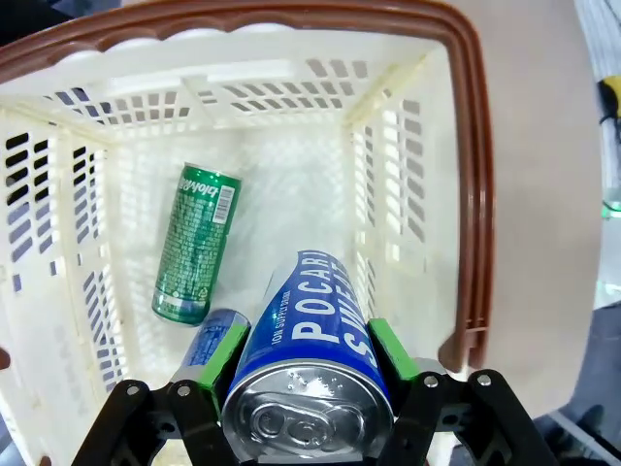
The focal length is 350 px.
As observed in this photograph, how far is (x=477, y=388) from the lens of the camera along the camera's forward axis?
0.304 ft

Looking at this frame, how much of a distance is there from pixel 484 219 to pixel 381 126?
0.125 m

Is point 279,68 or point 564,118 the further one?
point 564,118

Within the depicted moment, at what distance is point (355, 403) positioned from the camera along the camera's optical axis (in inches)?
3.75

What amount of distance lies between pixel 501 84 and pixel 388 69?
0.252 m

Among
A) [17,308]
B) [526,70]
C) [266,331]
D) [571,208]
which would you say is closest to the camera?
[266,331]

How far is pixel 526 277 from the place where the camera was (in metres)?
0.358

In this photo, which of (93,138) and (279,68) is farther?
(93,138)

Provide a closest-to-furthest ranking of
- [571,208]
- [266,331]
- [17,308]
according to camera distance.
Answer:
[266,331] → [17,308] → [571,208]

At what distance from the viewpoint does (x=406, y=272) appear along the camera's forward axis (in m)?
0.204

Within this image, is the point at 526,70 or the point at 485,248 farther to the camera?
the point at 526,70

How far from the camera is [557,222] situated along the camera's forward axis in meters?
0.354

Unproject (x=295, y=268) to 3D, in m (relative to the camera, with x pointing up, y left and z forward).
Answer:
(-0.015, 0.007, 0.184)

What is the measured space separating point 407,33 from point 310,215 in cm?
21.5

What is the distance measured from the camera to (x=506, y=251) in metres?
0.350

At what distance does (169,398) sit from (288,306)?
0.058 metres

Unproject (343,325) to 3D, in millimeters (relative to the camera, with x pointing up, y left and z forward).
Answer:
(-31, -12, 122)

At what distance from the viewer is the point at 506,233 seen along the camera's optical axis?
1.140ft

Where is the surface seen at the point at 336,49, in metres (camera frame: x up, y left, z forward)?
(0.083, -0.012, 0.138)

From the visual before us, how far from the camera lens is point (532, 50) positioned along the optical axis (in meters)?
0.324

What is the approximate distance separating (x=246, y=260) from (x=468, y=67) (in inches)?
9.92

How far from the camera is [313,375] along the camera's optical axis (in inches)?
3.74

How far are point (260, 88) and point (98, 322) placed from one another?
0.229 metres
